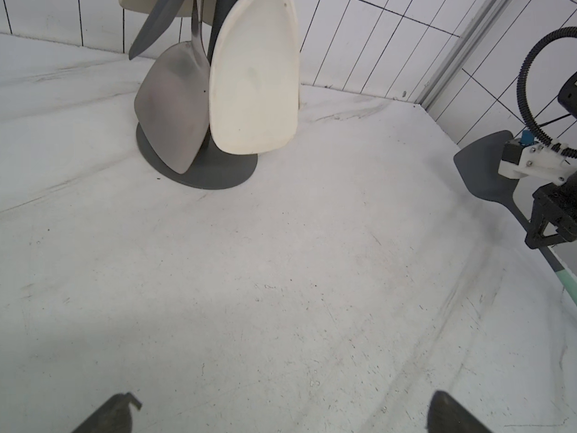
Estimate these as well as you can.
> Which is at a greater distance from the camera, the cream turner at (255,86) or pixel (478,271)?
Pixel (478,271) sits farther back.
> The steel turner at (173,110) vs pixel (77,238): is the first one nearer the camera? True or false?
False
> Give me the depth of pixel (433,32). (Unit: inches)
26.2 inches or so.
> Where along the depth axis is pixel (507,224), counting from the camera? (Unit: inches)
Depth: 21.5 inches.
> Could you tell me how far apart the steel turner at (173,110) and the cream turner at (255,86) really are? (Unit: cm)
They're about 9.1 centimetres apart.
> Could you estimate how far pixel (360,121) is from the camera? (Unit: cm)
57.6 centimetres, roughly.
